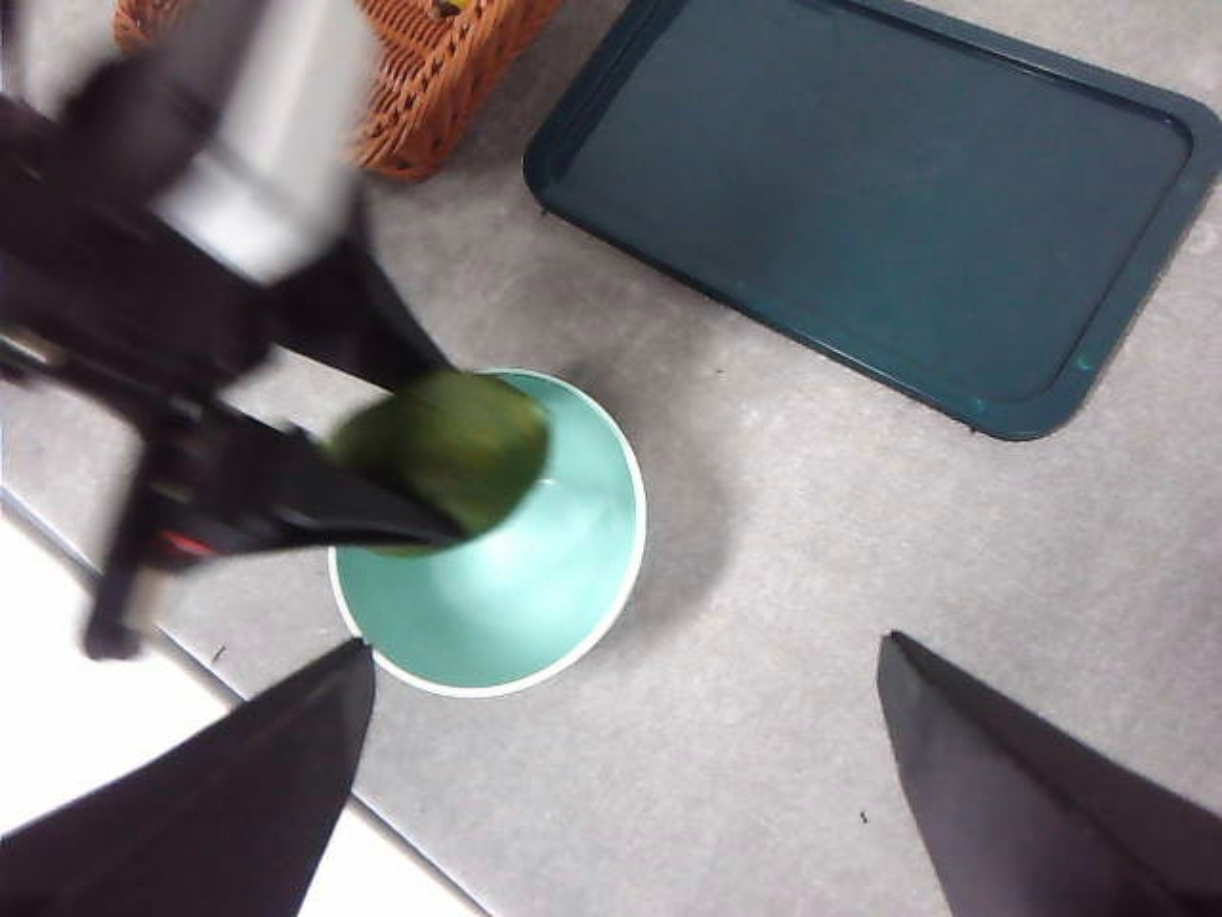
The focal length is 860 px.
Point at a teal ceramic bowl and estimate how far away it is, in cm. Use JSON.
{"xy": [485, 616], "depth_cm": 34.6}
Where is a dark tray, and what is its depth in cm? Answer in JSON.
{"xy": [948, 201], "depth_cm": 36.4}
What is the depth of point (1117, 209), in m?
0.35
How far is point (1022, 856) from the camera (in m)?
0.09
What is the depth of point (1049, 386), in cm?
33.2
